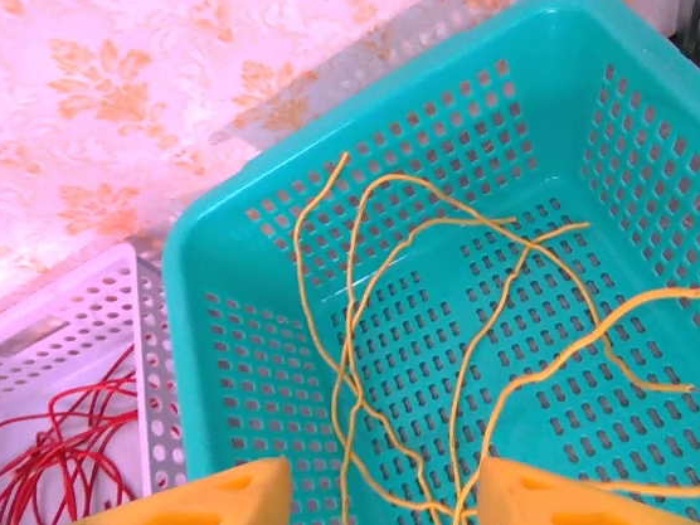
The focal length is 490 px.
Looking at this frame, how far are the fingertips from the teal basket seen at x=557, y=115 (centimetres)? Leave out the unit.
25.2
